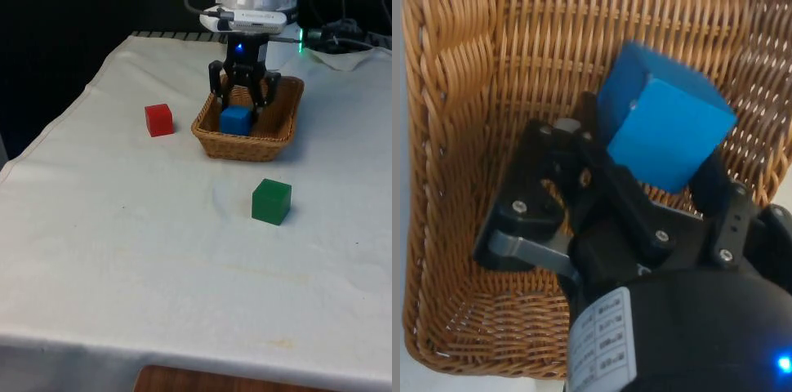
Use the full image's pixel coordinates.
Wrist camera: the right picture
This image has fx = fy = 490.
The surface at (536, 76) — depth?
I'd estimate 26.6 cm.
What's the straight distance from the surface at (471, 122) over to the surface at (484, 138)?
It comes to 2.3 cm.
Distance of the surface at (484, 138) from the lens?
Approximately 27.9 cm.
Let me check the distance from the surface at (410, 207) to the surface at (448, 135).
Looks like 4.4 cm.
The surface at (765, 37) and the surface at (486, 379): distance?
~35.6 cm
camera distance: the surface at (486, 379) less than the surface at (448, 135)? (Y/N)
N
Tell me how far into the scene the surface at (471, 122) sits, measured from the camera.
It's roughly 25.8 cm from the lens.
